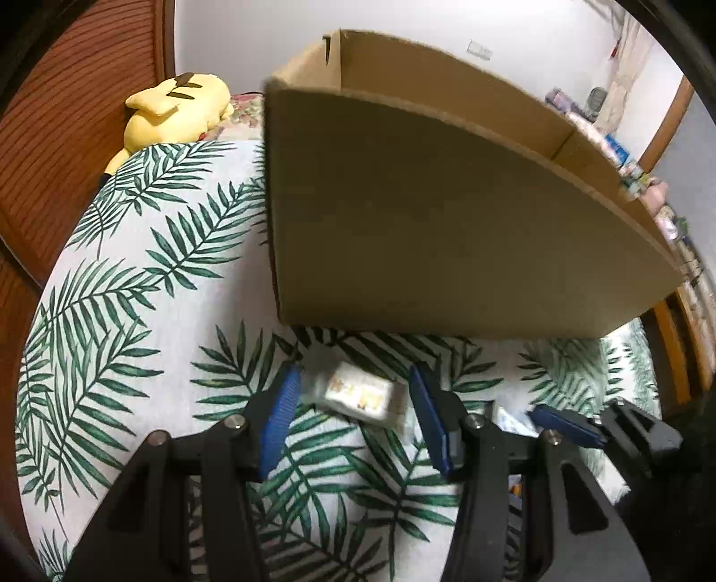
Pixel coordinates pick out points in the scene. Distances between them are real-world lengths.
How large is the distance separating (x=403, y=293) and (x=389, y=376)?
0.053m

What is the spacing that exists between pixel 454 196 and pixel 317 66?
3.41 inches

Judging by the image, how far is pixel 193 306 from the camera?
14.1cm

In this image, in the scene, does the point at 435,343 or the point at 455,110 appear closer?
the point at 435,343

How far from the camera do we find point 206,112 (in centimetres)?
59.3

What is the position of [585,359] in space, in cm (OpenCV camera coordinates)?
(21.0, 5.6, 18.1)

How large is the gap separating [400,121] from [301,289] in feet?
0.265

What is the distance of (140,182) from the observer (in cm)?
18.2

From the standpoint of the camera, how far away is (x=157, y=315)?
0.132 m

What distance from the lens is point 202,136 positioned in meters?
0.613

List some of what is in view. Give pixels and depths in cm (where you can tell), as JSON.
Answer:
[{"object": "yellow plush toy", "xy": [175, 107], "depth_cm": 48.2}, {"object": "small clear-wrapped white snack bar", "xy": [360, 395]}, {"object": "cardboard box", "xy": [447, 223], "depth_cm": 7.6}]

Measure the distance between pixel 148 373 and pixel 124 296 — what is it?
0.059m

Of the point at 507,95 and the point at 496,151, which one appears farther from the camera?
the point at 507,95

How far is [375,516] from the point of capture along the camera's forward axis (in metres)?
0.105

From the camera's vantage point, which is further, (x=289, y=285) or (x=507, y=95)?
(x=507, y=95)

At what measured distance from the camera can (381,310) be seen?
0.432 feet

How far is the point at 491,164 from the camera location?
0.182 ft

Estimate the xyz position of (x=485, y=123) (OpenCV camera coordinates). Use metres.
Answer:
(0.146, -0.196, 0.239)
